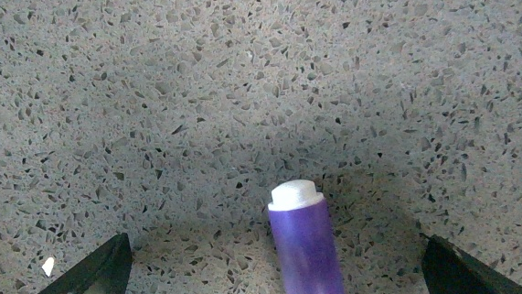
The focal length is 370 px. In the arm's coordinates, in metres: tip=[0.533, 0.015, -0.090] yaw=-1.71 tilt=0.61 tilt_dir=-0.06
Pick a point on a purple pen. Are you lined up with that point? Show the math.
Purple pen: at (299, 212)
Going straight down, the gripper lands at: (273, 250)
Offset right in the image ~ 0.006 m
Offset up in the image ~ 0.011 m
Image right, in the arm's axes = (cos(yaw), sin(yaw)) = (cos(-1.71), sin(-1.71)) = (-0.139, -0.990)
Image up, in the arm's axes = (-sin(yaw), cos(yaw)) = (0.990, -0.139)
Move = offset right * image right + offset up * image up = 0.006 * (-0.139, -0.990) + 0.011 * (0.990, -0.139) = (0.010, -0.007) m
Target = tip + move = (0.533, 0.015) + (0.010, -0.007) = (0.543, 0.008) m
Distance to move = sqrt(0.010**2 + (-0.007)**2) = 0.012 m
Lined up (within 0.02 m)? 0.012 < 0.02, so yes
